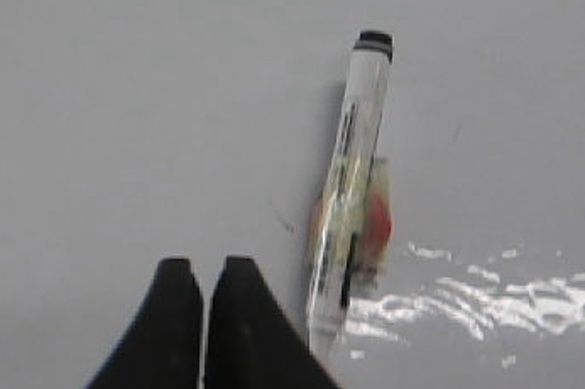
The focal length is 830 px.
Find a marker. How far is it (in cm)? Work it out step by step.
Location: (337, 237)
Endpoints: (323, 190), (366, 198)
Apparent size = √((366 - 323)² + (198 - 190)²) = 44 px
Physical size ≈ 1.7 cm
Distance from the camera = focal length × physical size / apparent size = 830 × 1.7 / 44 = 32.1 cm
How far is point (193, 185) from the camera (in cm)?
33.7
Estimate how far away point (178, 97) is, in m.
0.349
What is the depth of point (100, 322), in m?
0.325
